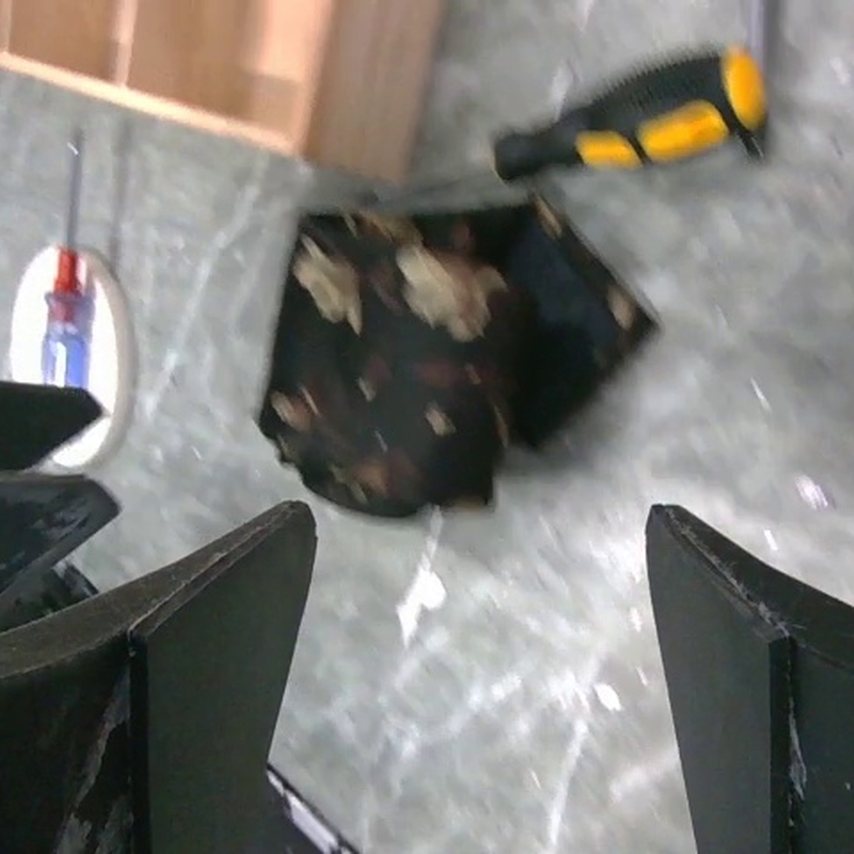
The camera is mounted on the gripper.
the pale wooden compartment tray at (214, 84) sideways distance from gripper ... Left 122 mm.
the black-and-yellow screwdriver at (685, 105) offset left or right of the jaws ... Right 50 mm.
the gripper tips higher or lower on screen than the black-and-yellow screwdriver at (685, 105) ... Lower.
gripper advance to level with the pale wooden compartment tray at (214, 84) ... 242 mm.
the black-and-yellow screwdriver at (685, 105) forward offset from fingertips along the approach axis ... 106 mm.
